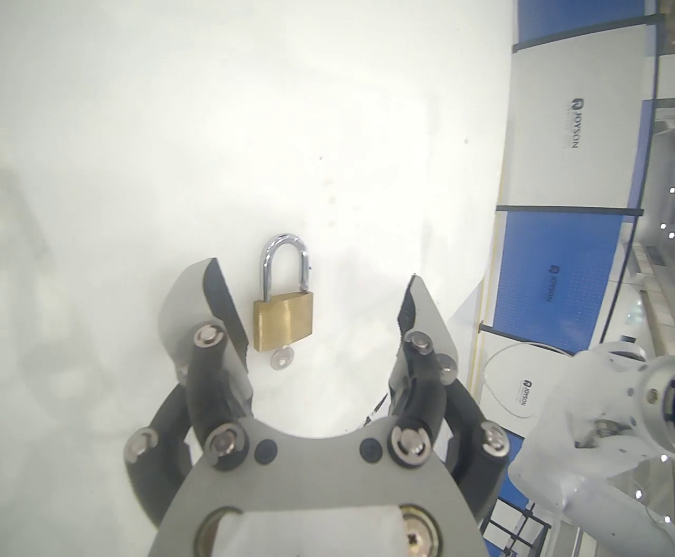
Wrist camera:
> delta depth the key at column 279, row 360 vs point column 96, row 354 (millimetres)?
82 mm
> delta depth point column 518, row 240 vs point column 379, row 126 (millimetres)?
2321 mm
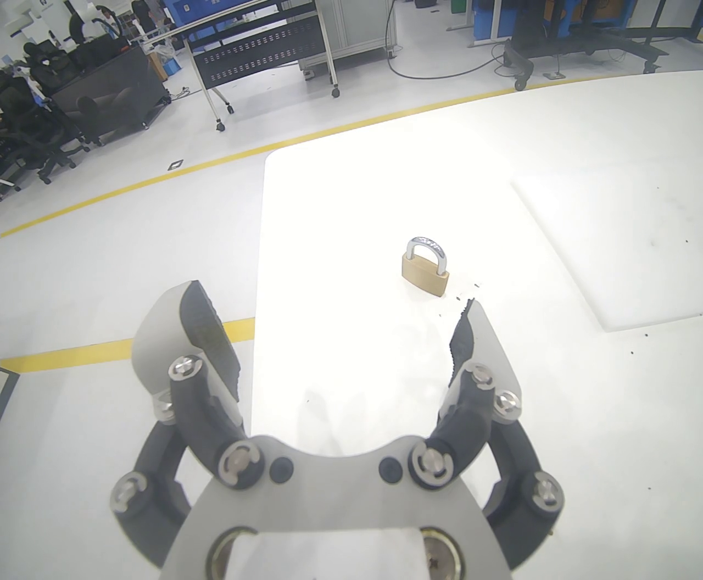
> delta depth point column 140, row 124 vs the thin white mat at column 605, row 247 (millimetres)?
2594 mm
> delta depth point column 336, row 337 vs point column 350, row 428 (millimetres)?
42 mm
